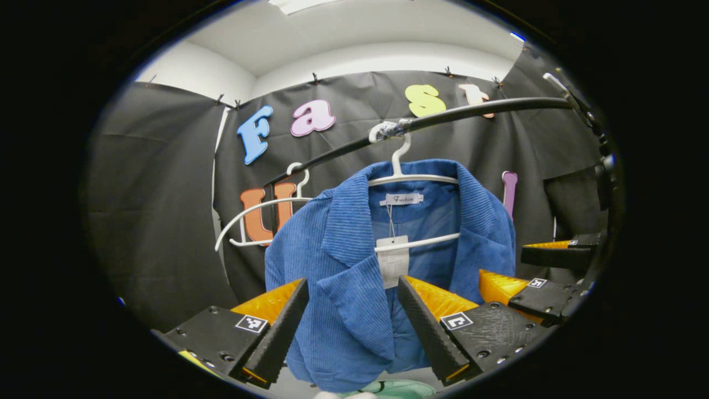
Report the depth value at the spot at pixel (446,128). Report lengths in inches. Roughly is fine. 25 inches
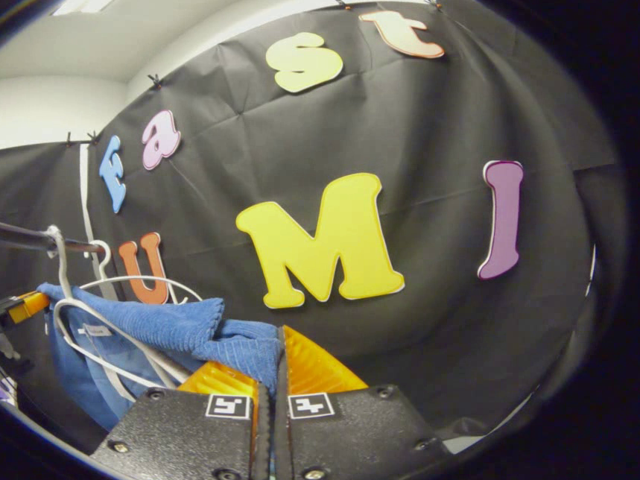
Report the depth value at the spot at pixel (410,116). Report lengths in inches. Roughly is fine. 18 inches
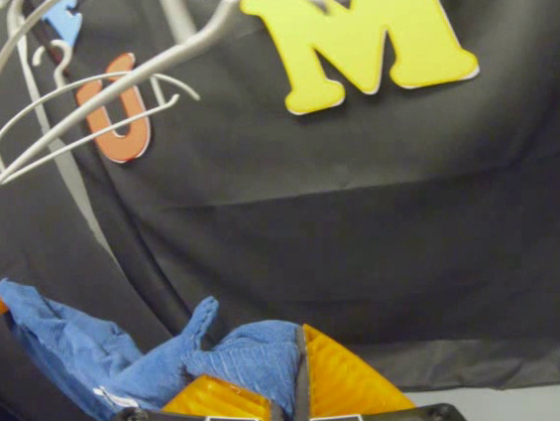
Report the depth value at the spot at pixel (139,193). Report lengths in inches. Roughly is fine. 33 inches
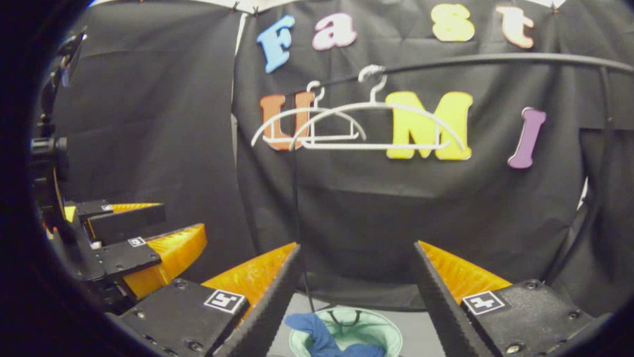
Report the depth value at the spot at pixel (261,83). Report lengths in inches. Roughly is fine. 42 inches
